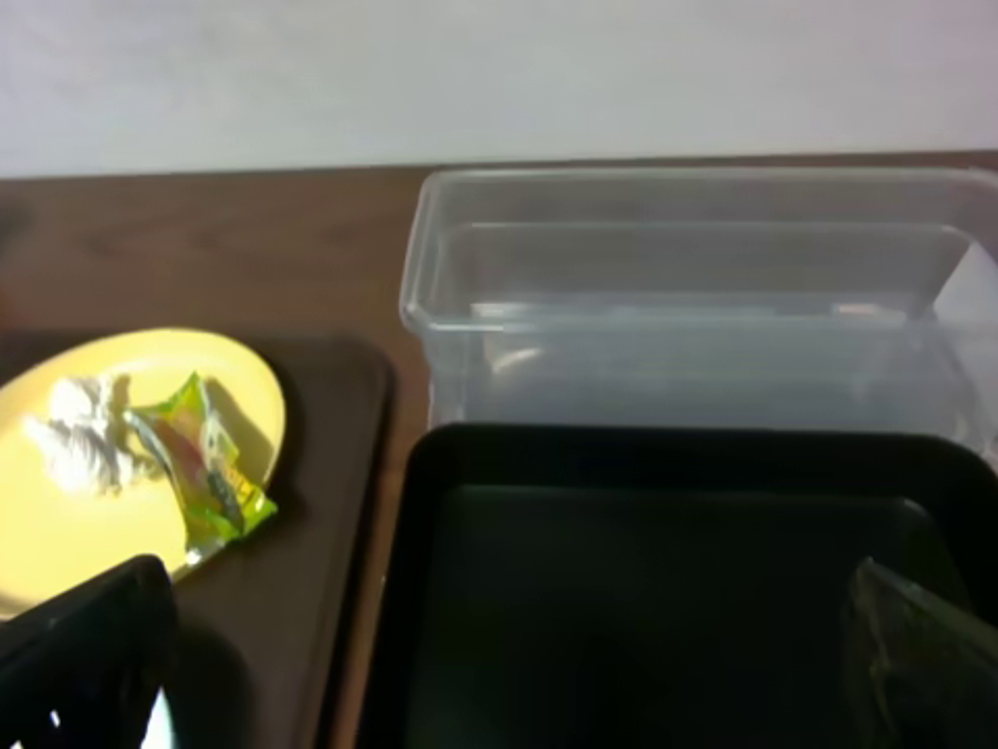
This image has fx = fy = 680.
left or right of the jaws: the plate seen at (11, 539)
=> Left.
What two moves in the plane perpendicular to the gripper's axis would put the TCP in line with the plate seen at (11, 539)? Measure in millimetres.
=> To center the plate seen at (11, 539) on the tool axis, the gripper moves 246 millimetres to the left and 146 millimetres down.
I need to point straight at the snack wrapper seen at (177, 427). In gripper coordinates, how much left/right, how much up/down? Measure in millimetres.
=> Move the gripper 176 millimetres to the left and 110 millimetres down.
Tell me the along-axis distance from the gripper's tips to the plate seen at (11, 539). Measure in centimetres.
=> The plate seen at (11, 539): 19.8 centimetres.
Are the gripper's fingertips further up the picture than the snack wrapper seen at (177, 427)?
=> No.
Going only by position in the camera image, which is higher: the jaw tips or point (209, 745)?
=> The jaw tips are higher in the camera image.
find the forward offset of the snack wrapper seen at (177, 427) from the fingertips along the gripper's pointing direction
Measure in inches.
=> 9.8 inches more.
